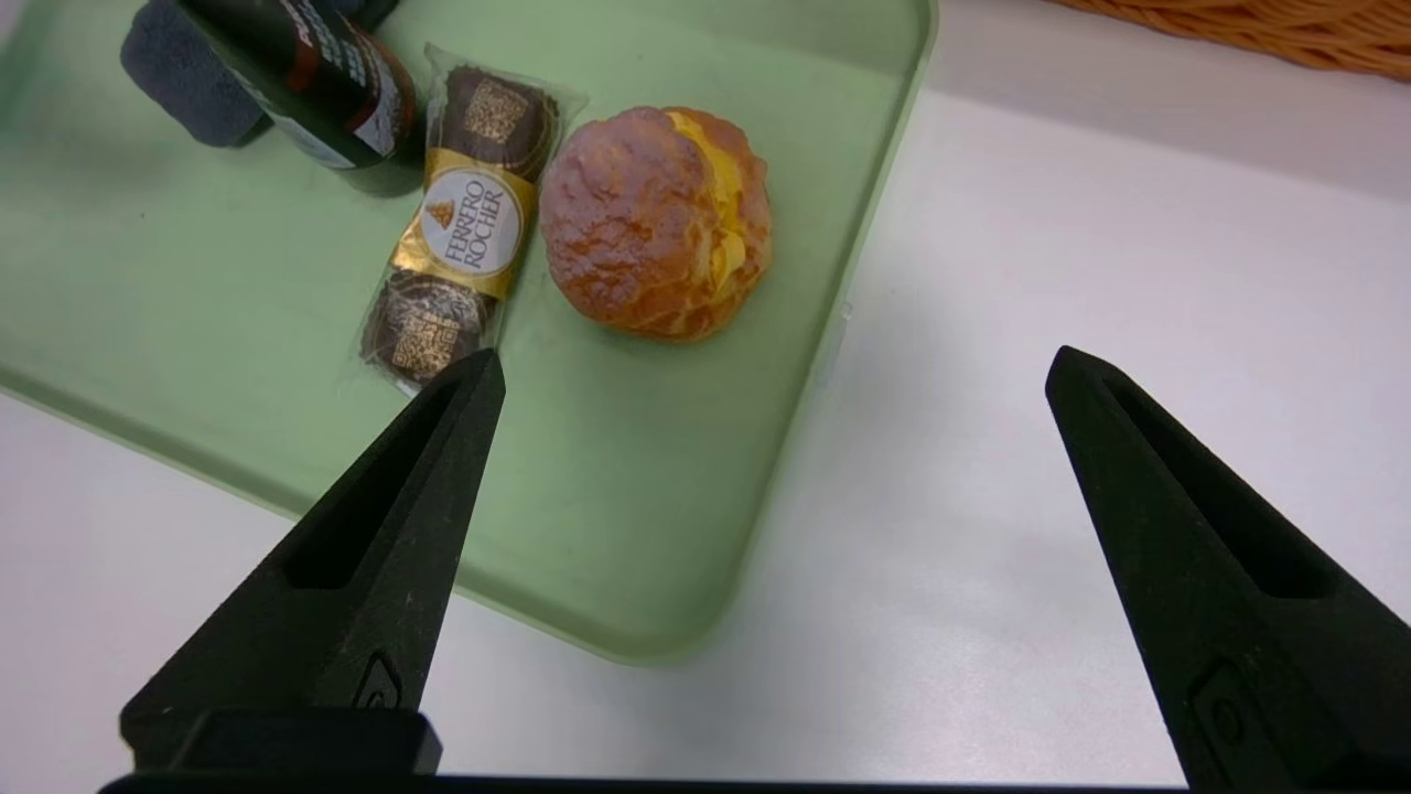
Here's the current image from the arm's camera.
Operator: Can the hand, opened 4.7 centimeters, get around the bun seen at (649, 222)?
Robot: no
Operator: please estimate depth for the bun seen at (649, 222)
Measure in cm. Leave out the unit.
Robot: 20.5
